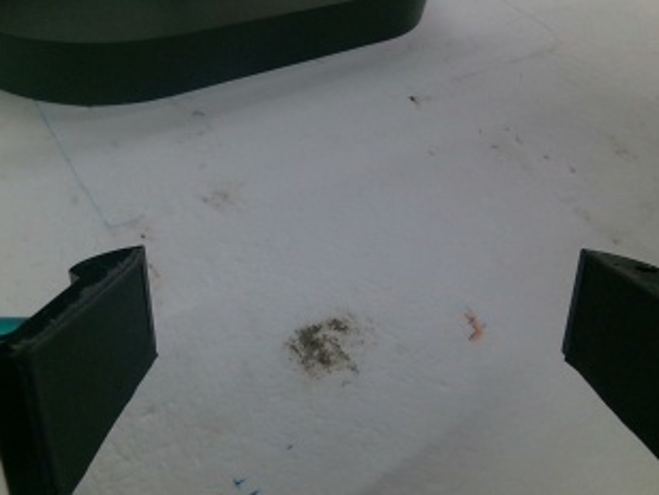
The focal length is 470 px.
Q: Depth ordering question: the point at (232, 412) in front of the point at (78, 22) relative to the camera?
A: Yes B: No
A: A
Q: Hey, which is nearer the camera, the point at (525, 204) or the point at (138, 324)?
A: the point at (138, 324) B: the point at (525, 204)
A: A
Q: What distance is the point at (172, 108) from the camera at?
A: 43 cm B: 22 cm
A: B
